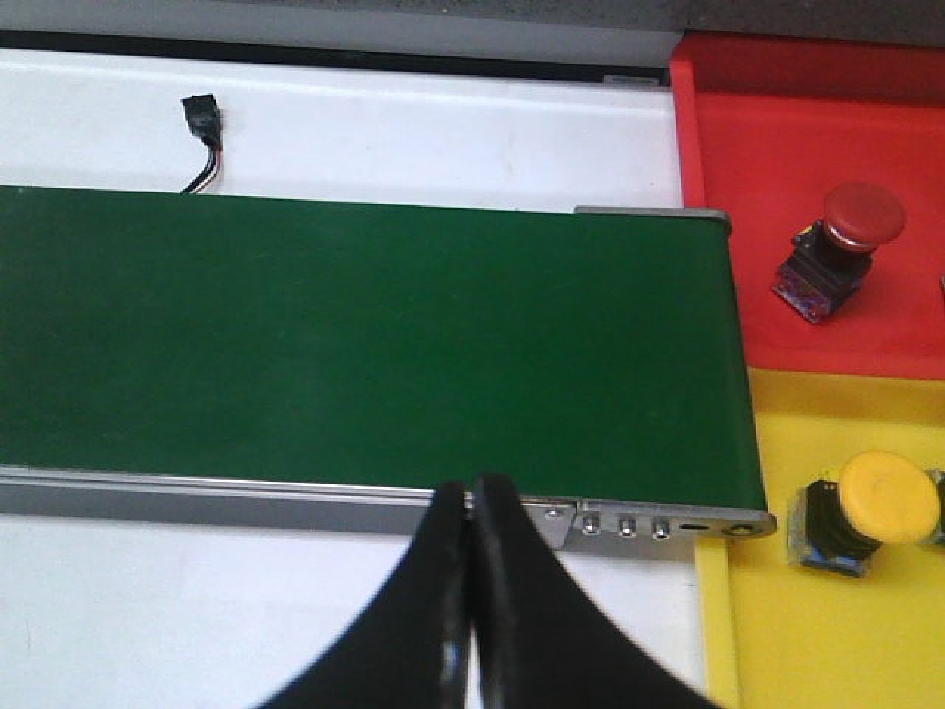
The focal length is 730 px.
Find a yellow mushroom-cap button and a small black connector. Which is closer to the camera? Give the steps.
Yellow mushroom-cap button: at (891, 502), depth ≈ 28.6 cm
Small black connector: at (201, 114), depth ≈ 47.8 cm
Depths: 28.6 < 47.8
Closer to the camera: yellow mushroom-cap button
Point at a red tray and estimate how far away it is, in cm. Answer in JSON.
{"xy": [783, 118], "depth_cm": 49.2}
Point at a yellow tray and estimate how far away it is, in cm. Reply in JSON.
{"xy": [795, 635], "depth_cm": 33.1}
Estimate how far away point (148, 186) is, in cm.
46.6
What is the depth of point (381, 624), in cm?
7.4
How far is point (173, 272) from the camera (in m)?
0.350
